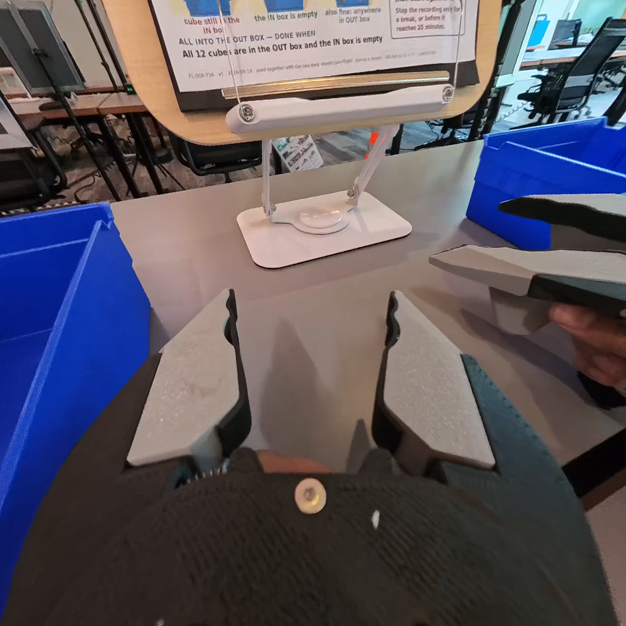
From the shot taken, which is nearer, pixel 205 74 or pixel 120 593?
pixel 120 593

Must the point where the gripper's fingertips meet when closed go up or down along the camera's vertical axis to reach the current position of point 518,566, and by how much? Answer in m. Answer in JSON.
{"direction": "down", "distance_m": 0.055}

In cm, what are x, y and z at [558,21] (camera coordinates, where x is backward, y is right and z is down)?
(-409.7, 382.2, -454.9)

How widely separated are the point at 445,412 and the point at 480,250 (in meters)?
0.13

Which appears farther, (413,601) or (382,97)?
(382,97)

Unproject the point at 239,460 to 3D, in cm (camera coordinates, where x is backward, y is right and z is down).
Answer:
(-5.8, -1.6, 3.3)

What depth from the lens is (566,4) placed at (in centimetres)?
450.3

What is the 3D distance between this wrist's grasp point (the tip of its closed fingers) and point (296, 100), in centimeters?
16.9

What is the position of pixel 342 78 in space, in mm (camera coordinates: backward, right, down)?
(-228, 26, -203)

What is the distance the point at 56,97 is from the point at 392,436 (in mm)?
2239

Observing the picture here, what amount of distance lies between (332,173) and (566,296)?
491 millimetres

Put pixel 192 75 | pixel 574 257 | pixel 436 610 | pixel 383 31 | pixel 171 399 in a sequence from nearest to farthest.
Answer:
pixel 436 610 < pixel 171 399 < pixel 574 257 < pixel 192 75 < pixel 383 31

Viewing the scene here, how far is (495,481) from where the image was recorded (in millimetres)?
56

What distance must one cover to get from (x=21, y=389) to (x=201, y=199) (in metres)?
0.36

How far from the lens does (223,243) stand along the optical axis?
35.9 centimetres

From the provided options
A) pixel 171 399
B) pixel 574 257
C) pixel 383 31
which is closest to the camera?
pixel 171 399

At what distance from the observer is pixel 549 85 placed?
2.69m

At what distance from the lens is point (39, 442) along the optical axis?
90 millimetres

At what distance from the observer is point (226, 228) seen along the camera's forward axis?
387 mm

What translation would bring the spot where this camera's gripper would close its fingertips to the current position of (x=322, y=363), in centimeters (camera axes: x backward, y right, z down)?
(-6.9, 0.9, 5.7)

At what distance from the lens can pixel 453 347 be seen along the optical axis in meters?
0.09

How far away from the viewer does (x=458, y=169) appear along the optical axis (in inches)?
20.74

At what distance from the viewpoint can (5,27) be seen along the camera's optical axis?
114.4 centimetres

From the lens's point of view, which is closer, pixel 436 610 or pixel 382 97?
pixel 436 610

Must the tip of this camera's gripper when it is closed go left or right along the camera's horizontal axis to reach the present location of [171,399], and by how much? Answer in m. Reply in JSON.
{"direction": "left", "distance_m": 0.039}

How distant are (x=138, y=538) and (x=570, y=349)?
30.6 centimetres

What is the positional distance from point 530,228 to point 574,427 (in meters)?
0.23
